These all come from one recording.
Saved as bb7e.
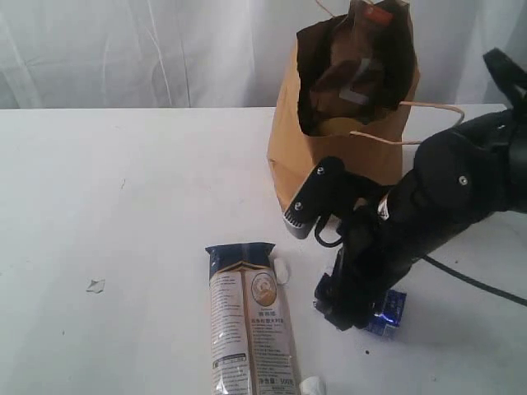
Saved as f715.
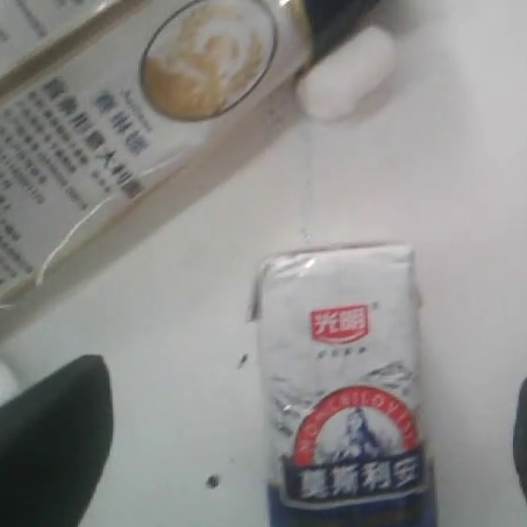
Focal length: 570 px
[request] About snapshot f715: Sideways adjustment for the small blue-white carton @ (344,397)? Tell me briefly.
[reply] That's 0.8 cm to the right.
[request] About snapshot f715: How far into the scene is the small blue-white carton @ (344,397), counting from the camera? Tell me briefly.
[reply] That's 15.4 cm.
